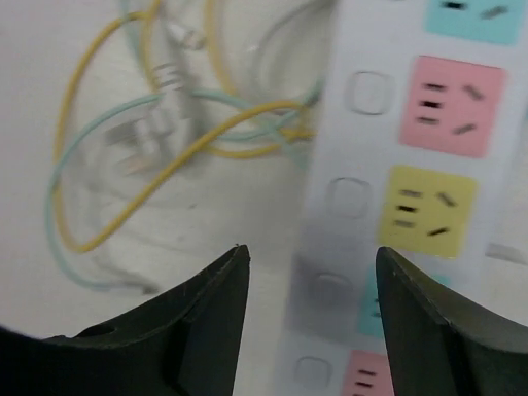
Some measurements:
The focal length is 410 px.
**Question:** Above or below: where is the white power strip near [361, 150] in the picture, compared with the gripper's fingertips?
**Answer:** above

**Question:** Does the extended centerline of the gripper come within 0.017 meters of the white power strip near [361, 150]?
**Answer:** no

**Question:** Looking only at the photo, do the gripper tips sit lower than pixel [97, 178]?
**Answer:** yes

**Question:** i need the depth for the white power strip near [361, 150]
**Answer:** 0.158 meters

